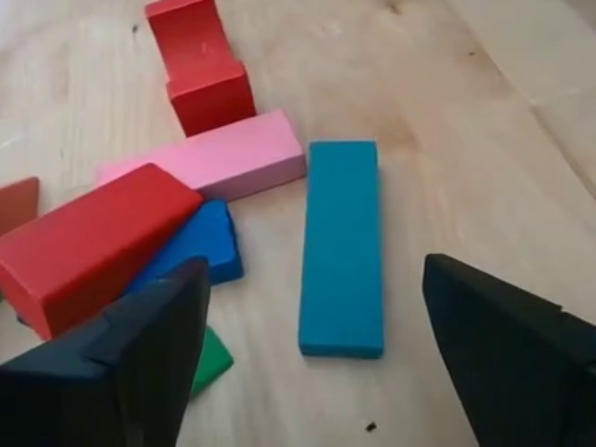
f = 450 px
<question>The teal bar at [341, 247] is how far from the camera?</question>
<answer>Roughly 0.139 meters</answer>
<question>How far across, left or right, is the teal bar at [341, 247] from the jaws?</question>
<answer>0.010 meters to the right</answer>
